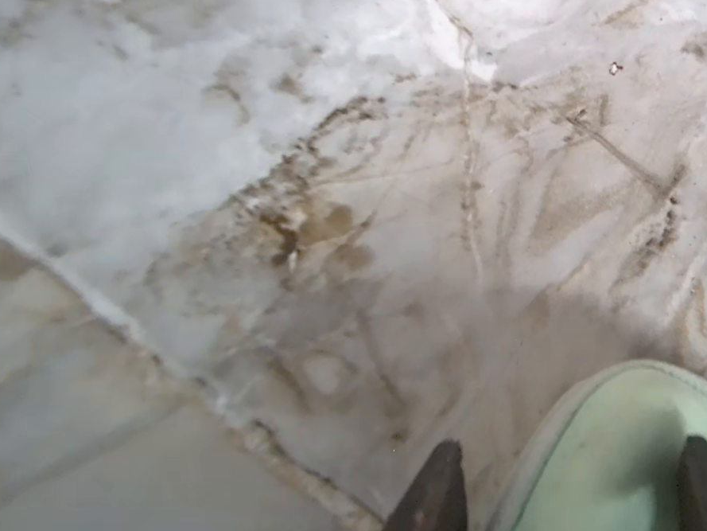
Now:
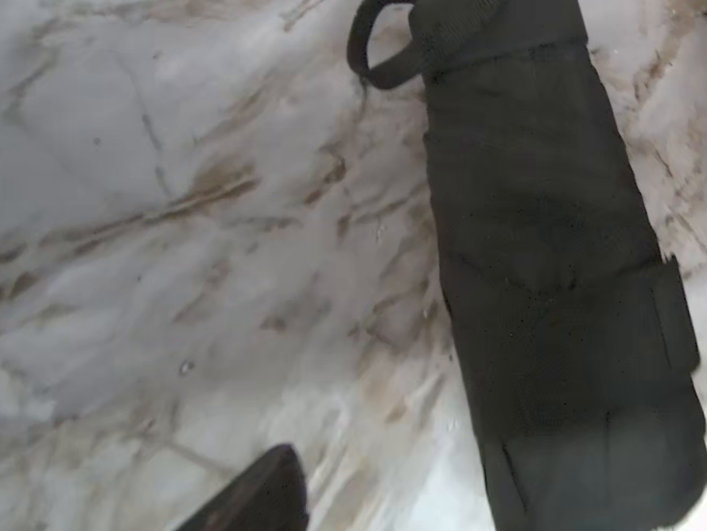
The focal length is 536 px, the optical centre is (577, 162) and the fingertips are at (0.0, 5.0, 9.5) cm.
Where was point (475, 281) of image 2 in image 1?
out of view
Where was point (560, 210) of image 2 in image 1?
out of view
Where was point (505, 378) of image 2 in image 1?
out of view
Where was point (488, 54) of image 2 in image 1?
out of view
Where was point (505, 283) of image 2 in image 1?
out of view
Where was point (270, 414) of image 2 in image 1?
[690, 134]
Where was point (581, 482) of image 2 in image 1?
out of view
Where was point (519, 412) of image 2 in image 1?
out of view
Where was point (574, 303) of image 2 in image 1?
out of view
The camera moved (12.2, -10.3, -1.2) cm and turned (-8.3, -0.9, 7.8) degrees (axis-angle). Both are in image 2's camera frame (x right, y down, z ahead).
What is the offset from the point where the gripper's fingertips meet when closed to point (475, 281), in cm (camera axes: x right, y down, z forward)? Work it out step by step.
Match in image 1: out of view, so can't triangulate
Depth by eye ≈ 14.6 cm
Right of the camera ≈ -2.8 cm
Down from the camera ≈ 3.0 cm
Offset = (right, down, depth) − fingertips = (-2.8, 3.0, 14.6) − (0.0, 5.0, 9.5) = (-2.8, -2.0, 5.1) cm
Between the fingers? no
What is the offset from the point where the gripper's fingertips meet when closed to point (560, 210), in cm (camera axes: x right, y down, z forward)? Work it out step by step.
Match in image 1: out of view, so can't triangulate
Depth by eye ≈ 15.0 cm
Right of the camera = (x − centre x) × depth / focal length = (560 − 577) × 15.0 / 536 = -0.5 cm
Down from the camera = (y − centre y) × depth / focal length = (210 − 162) × 15.0 / 536 = 1.3 cm
Offset = (right, down, depth) − fingertips = (-0.5, 1.3, 15.0) − (0.0, 5.0, 9.5) = (-0.5, -3.7, 5.5) cm
Between the fingers? no
